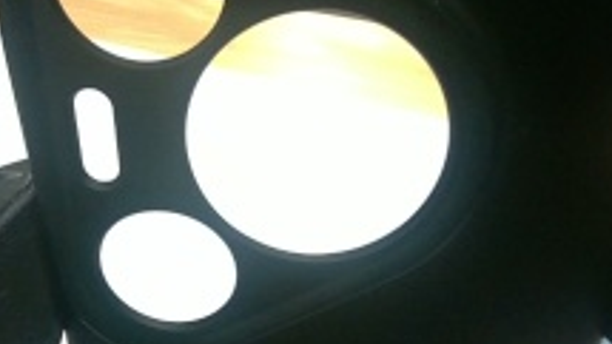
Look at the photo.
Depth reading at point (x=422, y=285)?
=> Its depth is about 0.084 metres.
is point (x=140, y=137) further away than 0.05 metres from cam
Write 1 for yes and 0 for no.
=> 1
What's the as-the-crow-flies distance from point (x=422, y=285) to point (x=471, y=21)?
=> About 0.035 metres.
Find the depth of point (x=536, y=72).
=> Roughly 0.074 metres.
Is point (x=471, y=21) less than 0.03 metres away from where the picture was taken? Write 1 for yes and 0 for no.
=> 0
